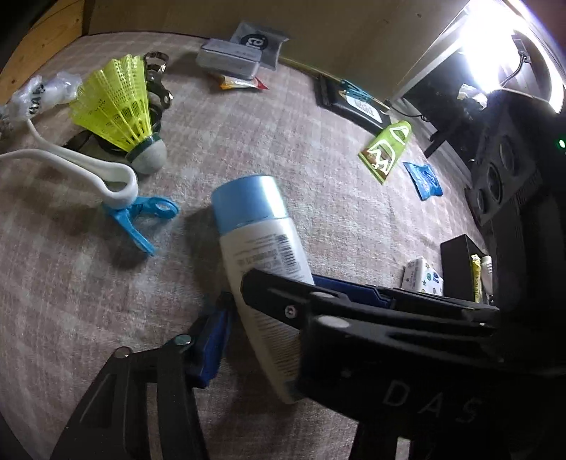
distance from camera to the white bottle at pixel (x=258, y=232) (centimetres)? About 11.5 centimetres.
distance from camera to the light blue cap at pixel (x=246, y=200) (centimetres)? About 11.9 centimetres.
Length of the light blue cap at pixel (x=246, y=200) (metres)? About 0.041 metres.
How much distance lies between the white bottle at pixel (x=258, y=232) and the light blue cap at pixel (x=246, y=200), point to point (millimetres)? About 19 millimetres.
